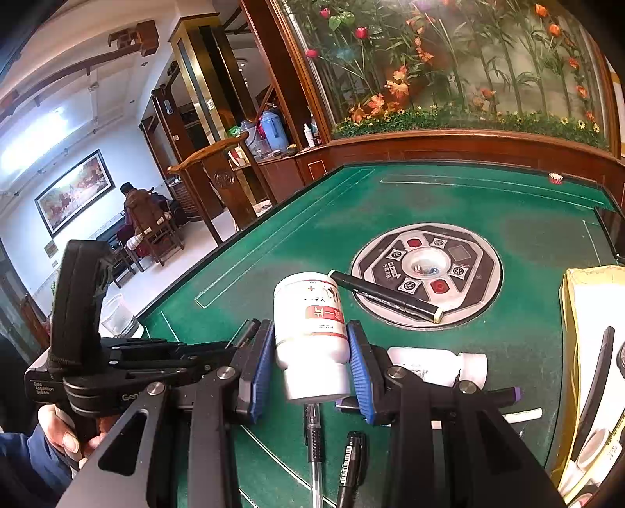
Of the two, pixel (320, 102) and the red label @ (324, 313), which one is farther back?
pixel (320, 102)
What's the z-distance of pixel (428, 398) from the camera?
around 6.1 cm
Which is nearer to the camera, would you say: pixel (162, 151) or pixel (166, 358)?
pixel (166, 358)
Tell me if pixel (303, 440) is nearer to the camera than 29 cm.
yes
